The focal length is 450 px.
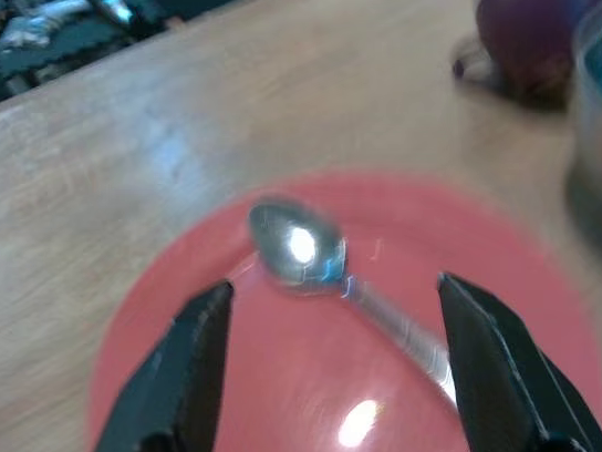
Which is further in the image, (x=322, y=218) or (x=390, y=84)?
(x=390, y=84)

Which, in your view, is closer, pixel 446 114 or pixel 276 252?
pixel 276 252

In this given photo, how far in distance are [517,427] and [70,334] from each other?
226mm

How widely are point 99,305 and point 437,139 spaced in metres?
0.22

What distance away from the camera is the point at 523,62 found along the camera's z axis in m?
0.28

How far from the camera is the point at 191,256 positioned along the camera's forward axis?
23.8 cm

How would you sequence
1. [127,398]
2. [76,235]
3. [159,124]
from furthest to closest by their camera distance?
[159,124] > [76,235] > [127,398]

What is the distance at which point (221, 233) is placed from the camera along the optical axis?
0.24 meters

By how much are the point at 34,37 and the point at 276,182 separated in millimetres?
1317

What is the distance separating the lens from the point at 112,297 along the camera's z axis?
243 mm

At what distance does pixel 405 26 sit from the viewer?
1.357 feet

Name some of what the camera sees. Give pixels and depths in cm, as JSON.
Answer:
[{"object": "shiny metal spoon", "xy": [340, 286], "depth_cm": 20.9}]

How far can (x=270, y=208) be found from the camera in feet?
0.79

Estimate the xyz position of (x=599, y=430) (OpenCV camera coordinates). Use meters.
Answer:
(0.043, 0.030, 0.064)

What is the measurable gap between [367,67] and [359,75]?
0.01m

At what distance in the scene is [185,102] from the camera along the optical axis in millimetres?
396

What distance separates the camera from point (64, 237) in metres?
0.29

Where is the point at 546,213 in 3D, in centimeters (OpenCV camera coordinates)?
(12.3, -0.6, 22.6)
